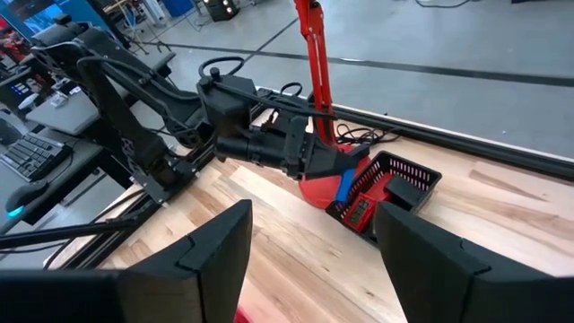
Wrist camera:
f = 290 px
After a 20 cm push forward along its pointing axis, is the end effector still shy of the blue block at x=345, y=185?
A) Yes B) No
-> A
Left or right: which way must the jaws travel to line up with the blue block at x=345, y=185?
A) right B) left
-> A
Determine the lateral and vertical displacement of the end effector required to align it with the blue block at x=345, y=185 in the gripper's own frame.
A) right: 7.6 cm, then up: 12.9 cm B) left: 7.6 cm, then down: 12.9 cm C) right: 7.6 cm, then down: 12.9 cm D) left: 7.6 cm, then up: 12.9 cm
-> C
